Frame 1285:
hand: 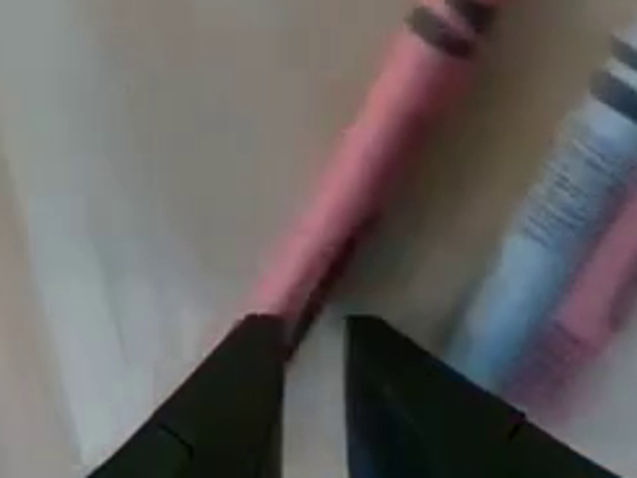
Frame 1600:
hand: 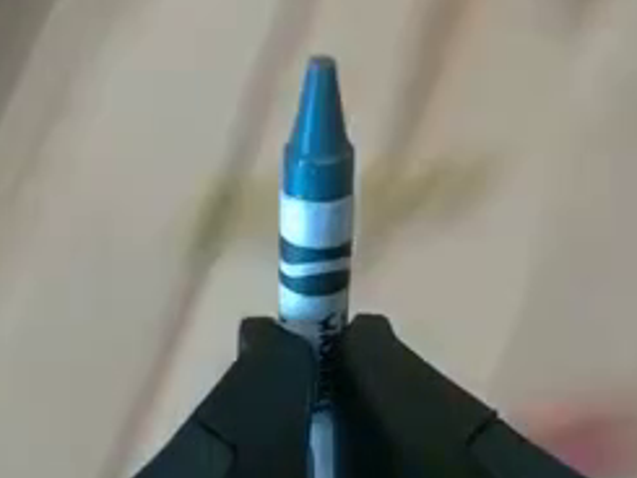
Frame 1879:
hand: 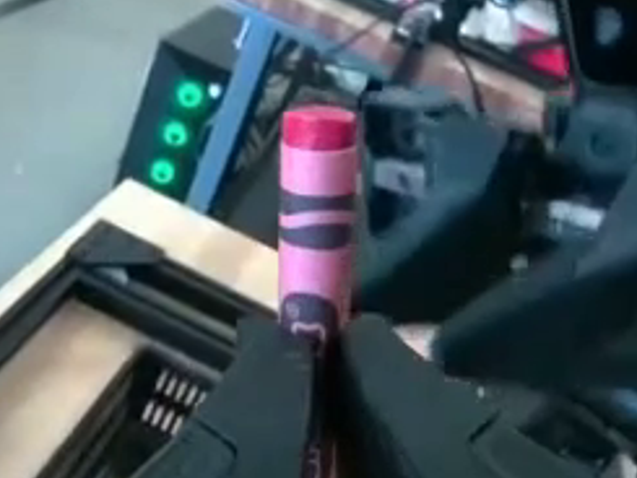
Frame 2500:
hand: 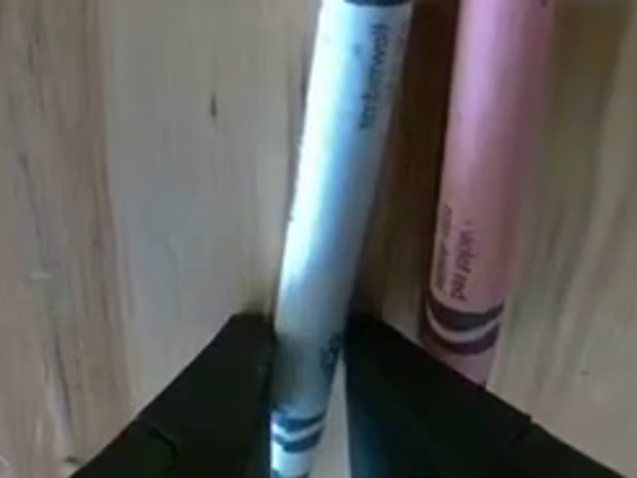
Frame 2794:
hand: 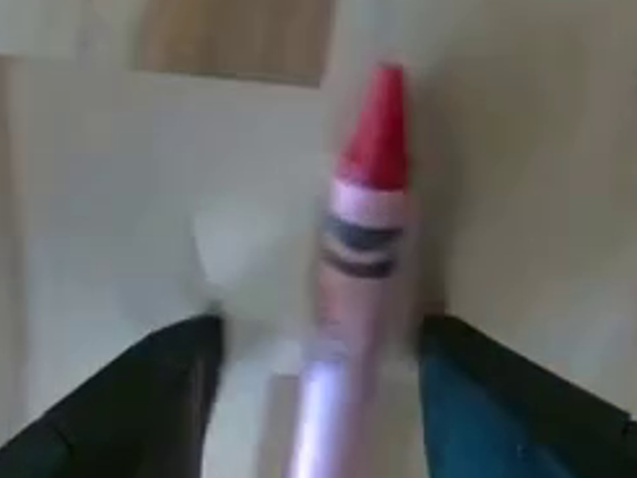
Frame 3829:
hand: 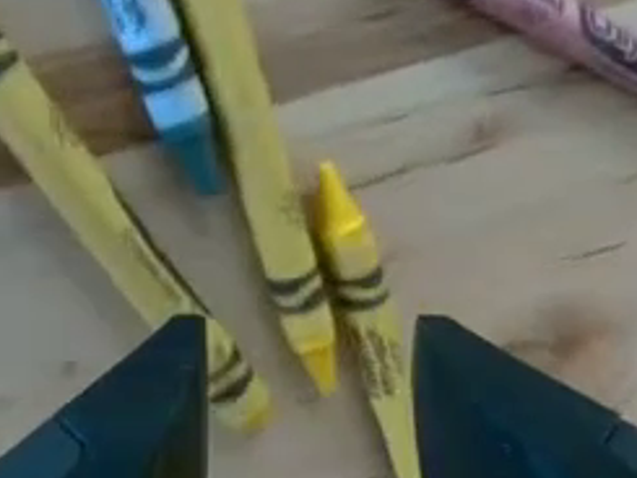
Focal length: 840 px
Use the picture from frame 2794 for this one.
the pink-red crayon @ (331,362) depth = 0.10 metres.
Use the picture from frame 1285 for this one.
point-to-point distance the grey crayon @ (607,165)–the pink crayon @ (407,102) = 0.02 metres.
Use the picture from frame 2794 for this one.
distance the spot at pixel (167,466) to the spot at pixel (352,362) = 0.03 metres.
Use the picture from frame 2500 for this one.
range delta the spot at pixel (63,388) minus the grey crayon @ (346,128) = 0.03 metres.
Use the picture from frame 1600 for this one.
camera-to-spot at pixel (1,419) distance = 0.22 metres.
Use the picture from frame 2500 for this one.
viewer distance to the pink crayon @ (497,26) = 0.07 metres.
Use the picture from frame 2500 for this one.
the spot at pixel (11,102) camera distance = 0.08 metres.
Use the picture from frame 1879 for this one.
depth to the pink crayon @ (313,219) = 0.10 metres.
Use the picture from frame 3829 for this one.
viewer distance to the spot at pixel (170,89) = 0.12 metres.
